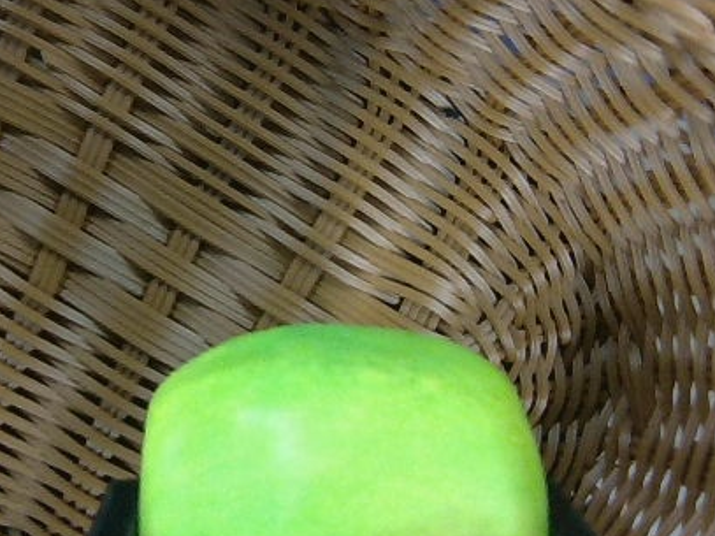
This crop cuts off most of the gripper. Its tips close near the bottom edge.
The TCP, moving up or down in the tool frame to center on the green apple, needs to go 2.6 centimetres up.
